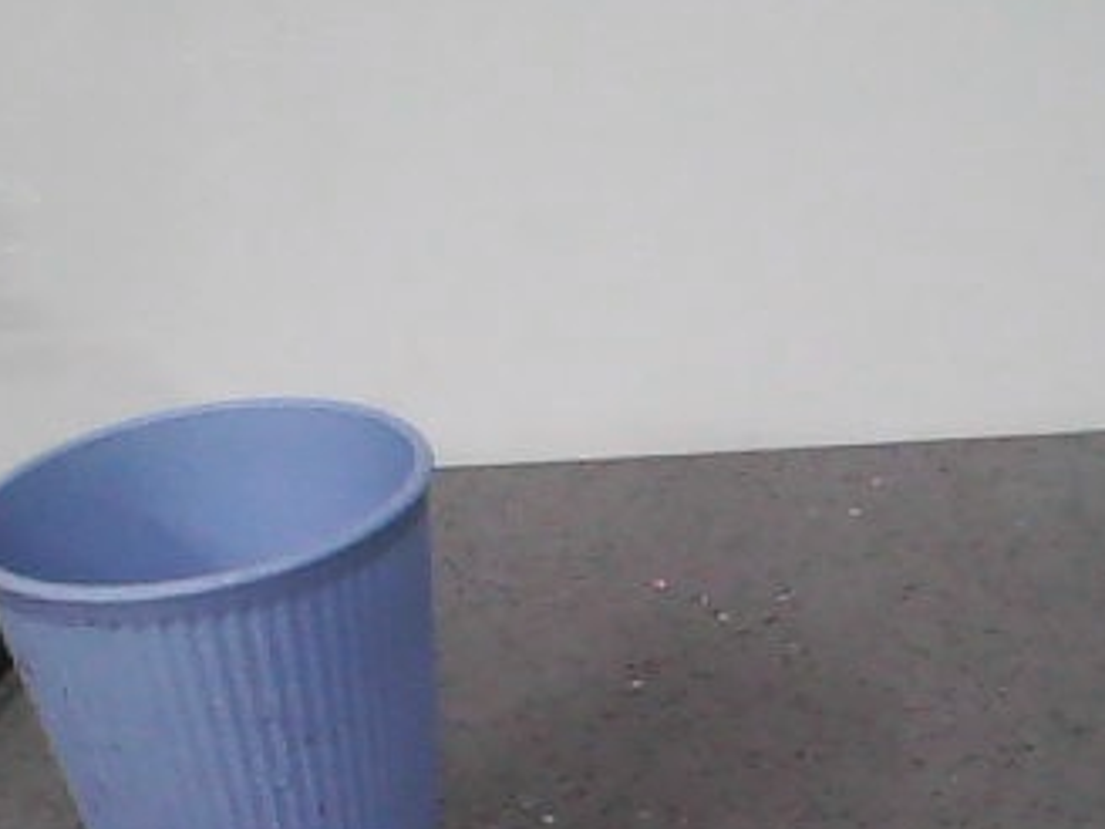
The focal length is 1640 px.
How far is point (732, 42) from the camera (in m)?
0.485
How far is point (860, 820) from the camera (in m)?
0.359
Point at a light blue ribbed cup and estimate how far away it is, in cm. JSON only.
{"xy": [166, 547], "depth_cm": 32.8}
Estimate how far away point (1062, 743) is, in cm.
37.6
